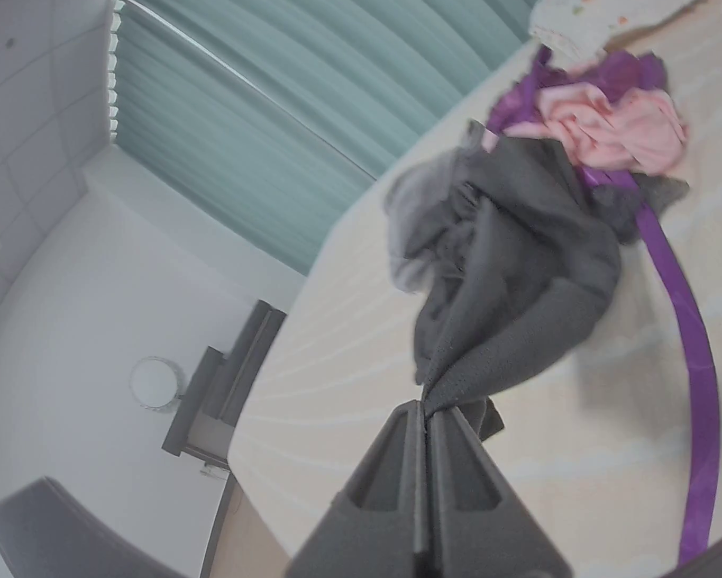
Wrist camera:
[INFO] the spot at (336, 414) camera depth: 470 mm.
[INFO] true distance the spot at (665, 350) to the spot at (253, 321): 2914 mm.
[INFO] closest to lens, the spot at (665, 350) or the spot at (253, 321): The spot at (665, 350).
